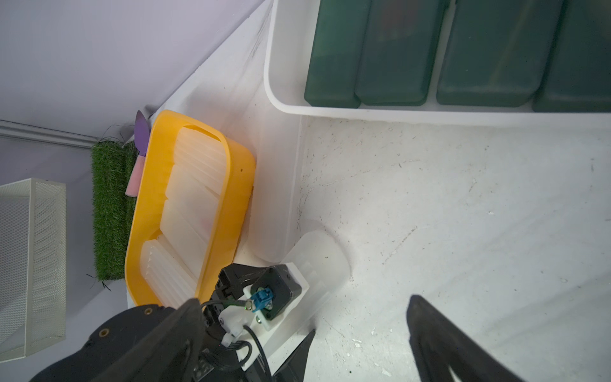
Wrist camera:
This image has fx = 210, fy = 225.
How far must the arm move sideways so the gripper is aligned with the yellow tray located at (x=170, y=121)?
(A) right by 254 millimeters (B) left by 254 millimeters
(B) left by 254 millimeters
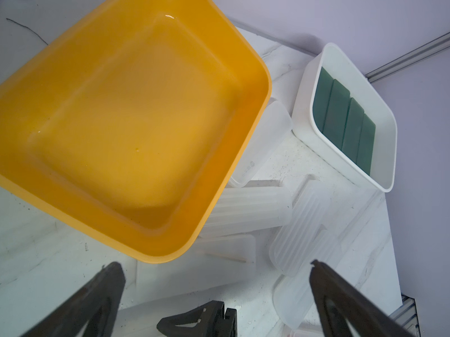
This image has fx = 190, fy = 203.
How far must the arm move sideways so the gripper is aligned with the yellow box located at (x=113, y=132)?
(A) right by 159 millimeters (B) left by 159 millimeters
(B) left by 159 millimeters
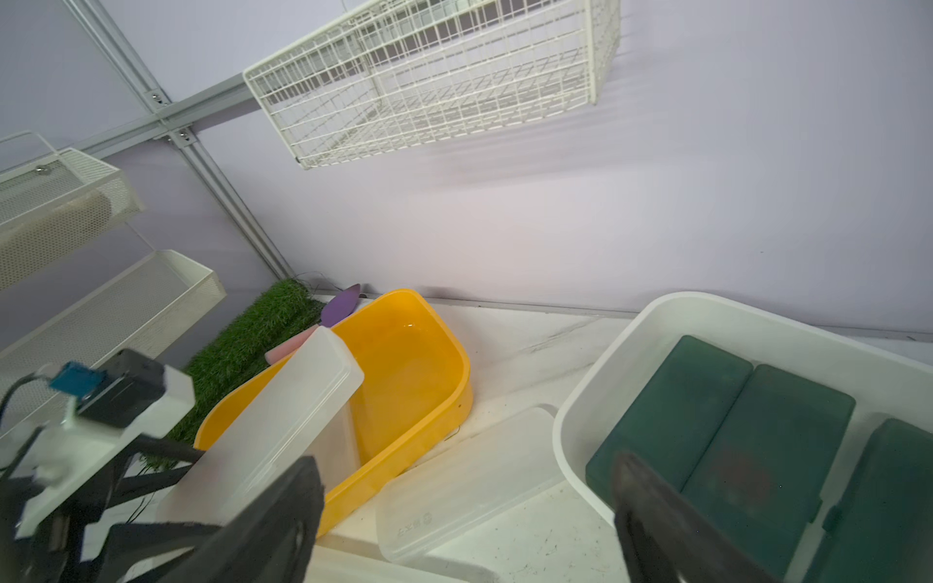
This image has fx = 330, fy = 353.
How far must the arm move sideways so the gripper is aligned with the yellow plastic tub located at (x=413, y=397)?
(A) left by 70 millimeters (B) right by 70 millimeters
(A) left by 70 millimeters
